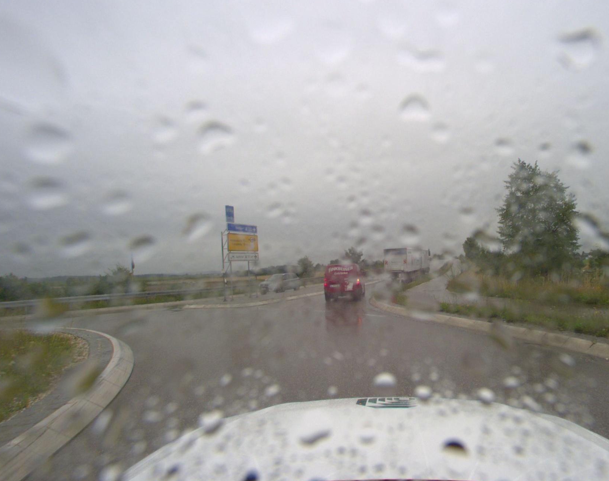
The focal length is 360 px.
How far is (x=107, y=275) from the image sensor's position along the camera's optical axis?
30.2 m

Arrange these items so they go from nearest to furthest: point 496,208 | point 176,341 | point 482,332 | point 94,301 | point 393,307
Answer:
point 482,332, point 176,341, point 393,307, point 496,208, point 94,301

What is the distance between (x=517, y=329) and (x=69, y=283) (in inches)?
1211

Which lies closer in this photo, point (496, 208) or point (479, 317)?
point (479, 317)

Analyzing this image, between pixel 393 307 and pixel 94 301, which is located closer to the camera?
pixel 393 307

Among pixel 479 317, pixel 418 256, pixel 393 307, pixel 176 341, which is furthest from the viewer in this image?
pixel 418 256

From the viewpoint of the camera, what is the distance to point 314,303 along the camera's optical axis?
17.5 meters

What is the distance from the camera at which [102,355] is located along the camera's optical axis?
704 centimetres

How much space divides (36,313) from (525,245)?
2665cm

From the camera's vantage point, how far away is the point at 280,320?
1163cm

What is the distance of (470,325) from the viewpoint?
25.8ft

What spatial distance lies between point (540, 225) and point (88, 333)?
55.9 feet

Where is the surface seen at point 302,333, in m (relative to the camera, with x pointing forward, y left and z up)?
(8.78, -0.01, -2.22)

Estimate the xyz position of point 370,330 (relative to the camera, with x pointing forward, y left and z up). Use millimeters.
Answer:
(8309, -1579, -2124)

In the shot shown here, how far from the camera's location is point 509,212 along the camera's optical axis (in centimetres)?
1596

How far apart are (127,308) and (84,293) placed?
19.3ft

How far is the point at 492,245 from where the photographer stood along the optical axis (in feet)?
99.0

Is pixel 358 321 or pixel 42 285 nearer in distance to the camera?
pixel 358 321

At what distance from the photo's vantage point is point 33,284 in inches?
1218

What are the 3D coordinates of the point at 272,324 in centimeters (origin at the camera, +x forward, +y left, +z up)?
(1071, 83, -242)

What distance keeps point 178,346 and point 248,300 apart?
1189 centimetres

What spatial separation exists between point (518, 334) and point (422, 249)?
39767mm

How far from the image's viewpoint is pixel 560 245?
14.2 metres
